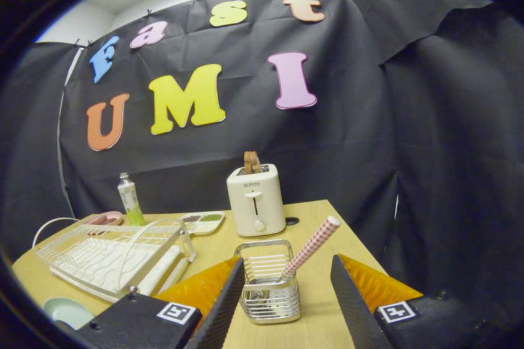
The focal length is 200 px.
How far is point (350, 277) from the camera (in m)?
0.107
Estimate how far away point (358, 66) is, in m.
0.744
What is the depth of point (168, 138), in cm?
72.5
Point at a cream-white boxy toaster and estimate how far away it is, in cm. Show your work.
Location: (254, 188)
Opposite edges: (230, 204), (281, 196)
Span in the image = sqrt((281 - 230)^2 + (204 - 196)^2) = 52 px
Real span ≈ 12.0 cm
Depth = focal length * real span / span in the image = 200 * 12.0 / 52 = 46.2 cm
